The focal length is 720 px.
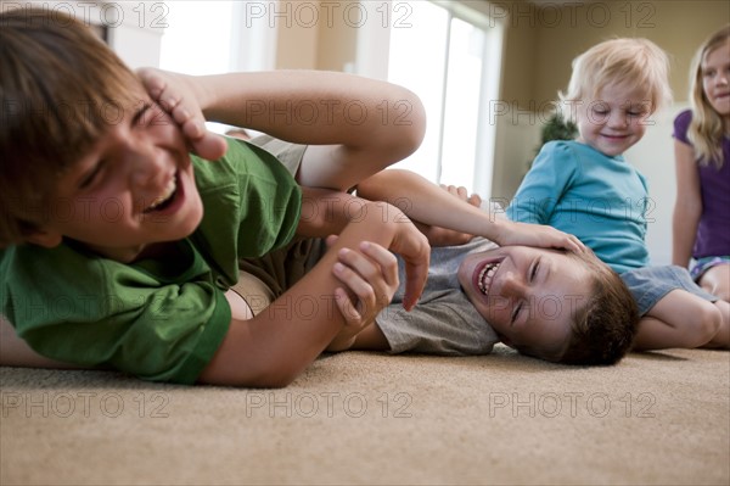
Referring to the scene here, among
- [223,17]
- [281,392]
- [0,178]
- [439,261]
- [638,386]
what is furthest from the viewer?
[223,17]

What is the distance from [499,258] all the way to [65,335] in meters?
0.73

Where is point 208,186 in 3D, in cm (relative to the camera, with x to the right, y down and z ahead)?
(-17, -6, 79)

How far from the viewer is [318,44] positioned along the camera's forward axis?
11.7 feet

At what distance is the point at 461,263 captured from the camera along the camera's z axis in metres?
1.31

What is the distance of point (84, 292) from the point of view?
2.30ft

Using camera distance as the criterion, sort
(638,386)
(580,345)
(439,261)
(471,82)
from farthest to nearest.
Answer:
(471,82), (439,261), (580,345), (638,386)

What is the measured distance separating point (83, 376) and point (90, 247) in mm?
173

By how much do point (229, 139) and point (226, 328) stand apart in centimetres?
27

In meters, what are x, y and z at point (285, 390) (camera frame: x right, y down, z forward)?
(-0.09, 0.16, 0.79)

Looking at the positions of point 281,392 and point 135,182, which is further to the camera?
point 281,392

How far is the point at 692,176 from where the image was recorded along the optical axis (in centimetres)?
228

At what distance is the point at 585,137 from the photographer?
202cm

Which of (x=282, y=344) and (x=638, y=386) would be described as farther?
(x=638, y=386)

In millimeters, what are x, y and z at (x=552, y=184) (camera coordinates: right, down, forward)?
(490, -152, 1867)

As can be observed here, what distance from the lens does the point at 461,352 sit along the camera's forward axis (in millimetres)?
1177

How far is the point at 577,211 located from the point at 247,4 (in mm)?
1956

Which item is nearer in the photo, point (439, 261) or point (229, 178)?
point (229, 178)

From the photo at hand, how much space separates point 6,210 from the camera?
24.9 inches

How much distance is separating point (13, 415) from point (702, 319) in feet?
4.07

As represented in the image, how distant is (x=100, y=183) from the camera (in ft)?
2.07

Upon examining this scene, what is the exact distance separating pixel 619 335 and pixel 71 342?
817 mm

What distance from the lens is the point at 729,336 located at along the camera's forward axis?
62.9 inches
